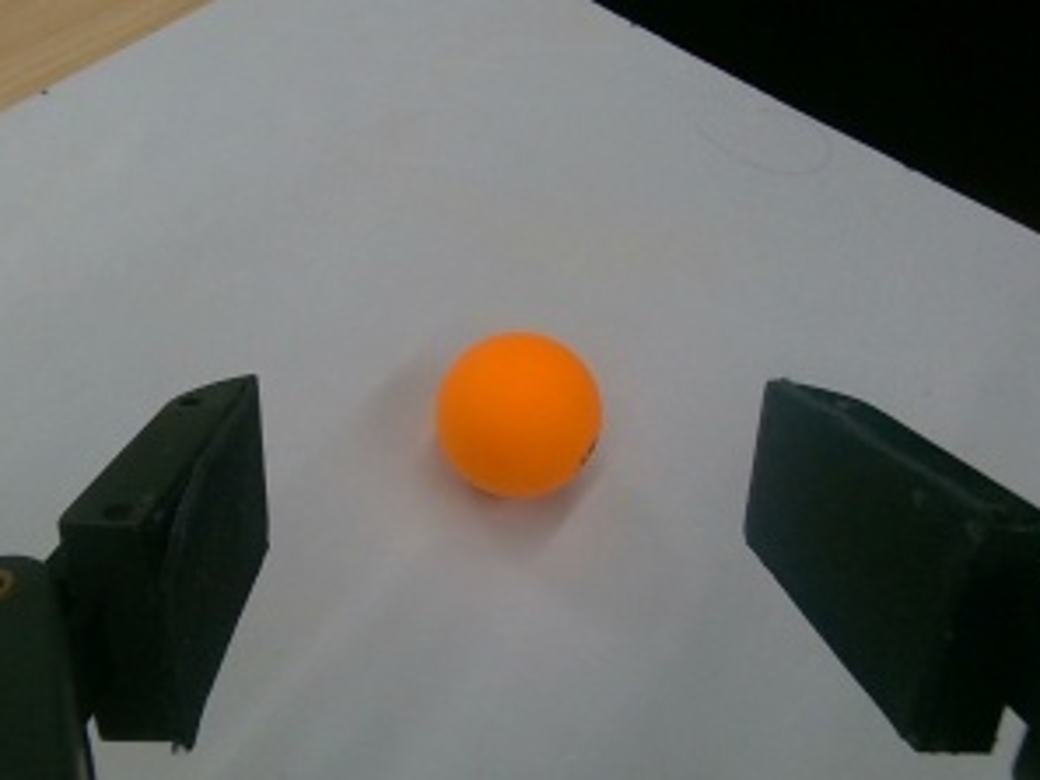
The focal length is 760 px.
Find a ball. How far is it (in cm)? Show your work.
Position in the image: (523, 414)
Edges: (518, 334), (518, 498)
Apparent size = 498 - 334 = 164 px
Real size: about 3.9 cm
Depth = focal length * real size / apparent size = 760 * 3.9 / 164 = 18.1 cm
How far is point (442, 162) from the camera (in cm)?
25.8
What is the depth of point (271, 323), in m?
0.215
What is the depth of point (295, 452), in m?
0.195
